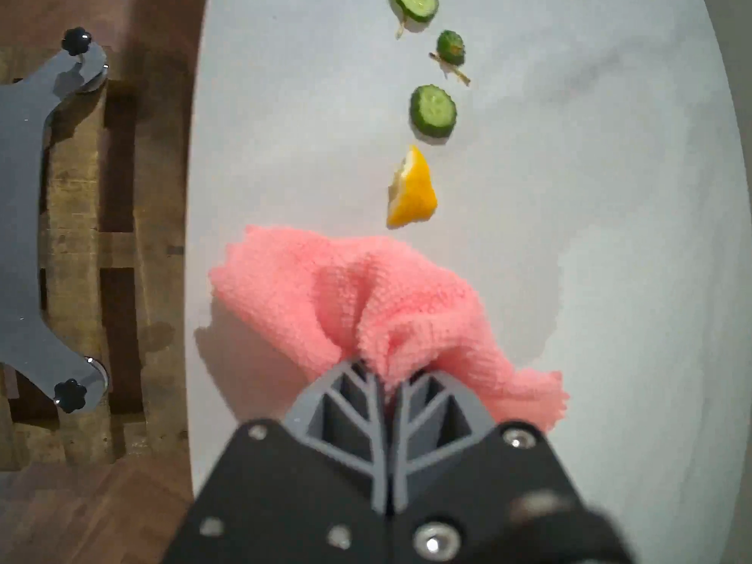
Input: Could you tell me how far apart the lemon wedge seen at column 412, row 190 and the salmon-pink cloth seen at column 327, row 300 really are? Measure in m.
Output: ~0.081 m
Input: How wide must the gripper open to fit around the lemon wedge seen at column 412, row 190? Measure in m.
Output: ~0.022 m
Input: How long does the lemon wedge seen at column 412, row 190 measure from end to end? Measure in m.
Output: ~0.038 m
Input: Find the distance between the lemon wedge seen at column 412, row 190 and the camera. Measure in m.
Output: ~0.177 m
